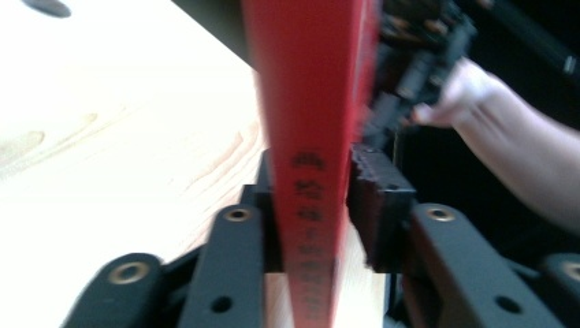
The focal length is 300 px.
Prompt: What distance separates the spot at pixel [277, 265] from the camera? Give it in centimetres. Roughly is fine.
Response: approximately 9 centimetres

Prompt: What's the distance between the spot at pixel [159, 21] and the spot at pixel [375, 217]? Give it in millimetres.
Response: approximately 518 millimetres

